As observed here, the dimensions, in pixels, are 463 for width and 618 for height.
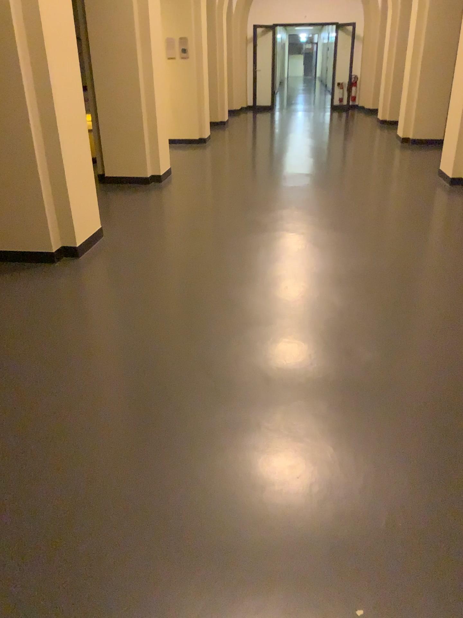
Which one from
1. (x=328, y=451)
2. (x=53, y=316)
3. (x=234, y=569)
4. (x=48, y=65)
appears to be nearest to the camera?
(x=234, y=569)

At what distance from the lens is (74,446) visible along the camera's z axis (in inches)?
79.5

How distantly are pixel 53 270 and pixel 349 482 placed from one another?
274cm

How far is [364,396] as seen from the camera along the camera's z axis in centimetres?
231

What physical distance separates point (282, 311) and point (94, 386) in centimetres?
122

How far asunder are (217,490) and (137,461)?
34cm

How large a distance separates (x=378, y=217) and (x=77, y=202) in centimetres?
269

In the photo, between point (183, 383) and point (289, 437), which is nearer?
point (289, 437)

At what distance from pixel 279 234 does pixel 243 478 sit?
2800mm

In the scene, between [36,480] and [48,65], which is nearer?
[36,480]

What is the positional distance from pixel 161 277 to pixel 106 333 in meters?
0.83

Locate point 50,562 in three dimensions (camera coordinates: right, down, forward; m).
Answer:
(-0.55, 0.80, 1.57)

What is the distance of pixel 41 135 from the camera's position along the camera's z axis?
3594mm

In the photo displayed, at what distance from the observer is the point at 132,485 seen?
1837mm

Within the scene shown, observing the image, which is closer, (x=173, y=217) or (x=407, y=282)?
(x=407, y=282)

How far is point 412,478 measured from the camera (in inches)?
72.9

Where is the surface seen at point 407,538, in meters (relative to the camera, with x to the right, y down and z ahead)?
(0.56, 0.75, 1.63)

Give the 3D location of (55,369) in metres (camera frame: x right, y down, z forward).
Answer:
(-0.87, 0.33, 2.54)

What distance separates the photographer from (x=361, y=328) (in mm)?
2879

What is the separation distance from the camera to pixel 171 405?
7.42 ft

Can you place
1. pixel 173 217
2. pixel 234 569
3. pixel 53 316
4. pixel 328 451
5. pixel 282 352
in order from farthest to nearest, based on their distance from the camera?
pixel 173 217 → pixel 53 316 → pixel 282 352 → pixel 328 451 → pixel 234 569

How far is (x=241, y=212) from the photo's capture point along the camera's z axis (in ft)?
16.1

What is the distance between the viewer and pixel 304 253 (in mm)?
3957
